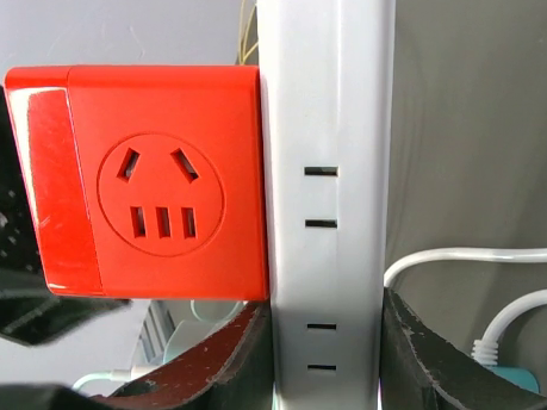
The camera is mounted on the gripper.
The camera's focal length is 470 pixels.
depth at the red adapter cube near [141, 156] - 4.5 inches
width (the red adapter cube near [141, 156]) - 2.4 inches
